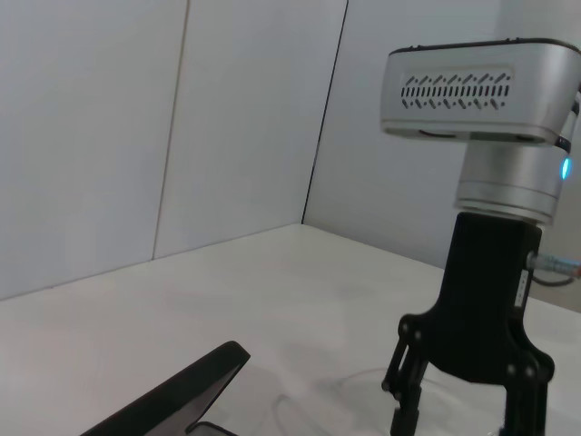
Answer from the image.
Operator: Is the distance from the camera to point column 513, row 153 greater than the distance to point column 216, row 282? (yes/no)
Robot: No
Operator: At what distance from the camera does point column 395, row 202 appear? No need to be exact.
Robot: 93 centimetres
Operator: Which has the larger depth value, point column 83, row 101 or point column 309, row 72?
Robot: Point column 309, row 72
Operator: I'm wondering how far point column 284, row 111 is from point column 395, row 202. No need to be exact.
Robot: 25 centimetres
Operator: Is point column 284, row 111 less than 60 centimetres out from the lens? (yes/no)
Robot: No
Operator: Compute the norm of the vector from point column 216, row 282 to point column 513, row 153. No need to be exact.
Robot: 43 centimetres
